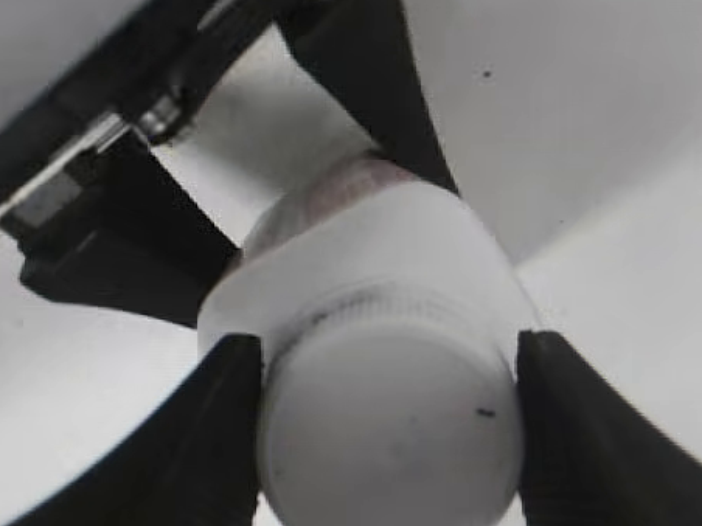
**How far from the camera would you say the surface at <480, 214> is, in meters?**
0.229 meters

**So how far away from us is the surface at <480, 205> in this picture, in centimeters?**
22.8 centimeters

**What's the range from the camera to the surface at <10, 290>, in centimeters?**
23.8 centimeters

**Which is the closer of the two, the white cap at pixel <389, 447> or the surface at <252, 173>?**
the white cap at pixel <389, 447>

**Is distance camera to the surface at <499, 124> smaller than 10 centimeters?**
no

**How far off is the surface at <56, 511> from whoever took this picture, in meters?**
0.076 meters

